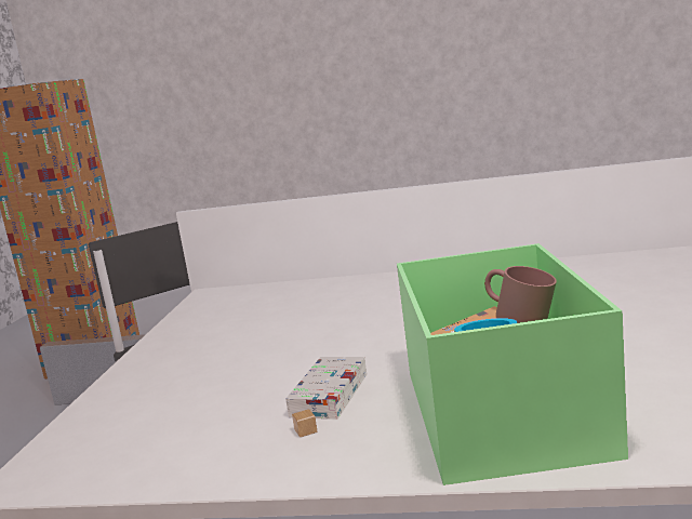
**Check: the mug at (x=522, y=295) nearer than 0.9 m to camera? (Y/N)**
N

**Check: pixel (x=554, y=335) nearer than 0.71 m to camera? (Y/N)**
N

**Check: the block at (x=304, y=423) nearer than 1.5 m to camera? (Y/N)**
Y

**Check: the box at (x=328, y=386) nearer than 0.7 m to camera? (Y/N)**
N

**Check: pixel (x=449, y=328) nearer than 0.7 m to camera? (Y/N)**
N

**Check: pixel (x=469, y=324) nearer than 0.5 m to camera? (Y/N)**
N

